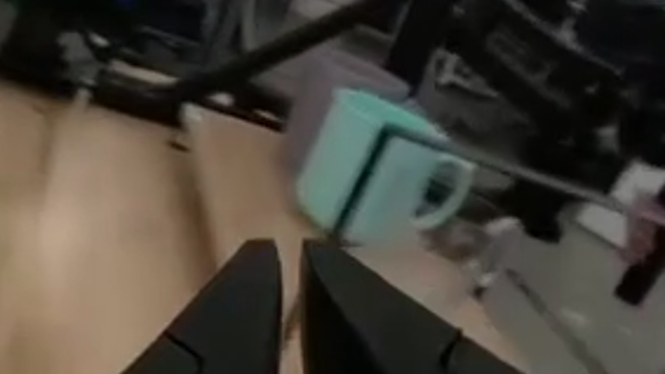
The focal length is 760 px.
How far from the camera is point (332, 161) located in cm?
54.2

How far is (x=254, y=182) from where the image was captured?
0.577 metres

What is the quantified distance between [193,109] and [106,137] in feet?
0.280

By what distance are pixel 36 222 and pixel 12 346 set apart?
0.428 feet

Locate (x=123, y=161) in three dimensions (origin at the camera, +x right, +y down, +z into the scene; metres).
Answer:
(-0.176, -0.022, 0.623)

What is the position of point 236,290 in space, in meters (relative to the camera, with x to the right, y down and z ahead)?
(-0.011, 0.012, 0.087)

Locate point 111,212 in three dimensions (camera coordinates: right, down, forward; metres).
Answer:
(-0.157, 0.018, 0.527)

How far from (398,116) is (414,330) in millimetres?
499

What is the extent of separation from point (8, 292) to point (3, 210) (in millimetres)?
91

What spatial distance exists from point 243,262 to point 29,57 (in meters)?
0.670

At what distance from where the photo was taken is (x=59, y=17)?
69.7 cm

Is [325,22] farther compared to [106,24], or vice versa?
[325,22]

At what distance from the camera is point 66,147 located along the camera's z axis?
600mm

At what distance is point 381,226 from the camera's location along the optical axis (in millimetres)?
551

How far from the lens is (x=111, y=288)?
441 mm

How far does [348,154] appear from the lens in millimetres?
533

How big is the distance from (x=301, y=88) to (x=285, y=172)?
0.243 ft

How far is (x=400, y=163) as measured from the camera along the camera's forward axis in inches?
20.76

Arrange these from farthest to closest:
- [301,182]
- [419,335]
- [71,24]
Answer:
[71,24], [301,182], [419,335]

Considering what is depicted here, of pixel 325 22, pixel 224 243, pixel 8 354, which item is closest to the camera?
pixel 8 354

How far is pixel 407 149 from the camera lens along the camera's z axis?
0.523 m

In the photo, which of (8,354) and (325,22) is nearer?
(8,354)

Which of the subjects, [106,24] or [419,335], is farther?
[106,24]
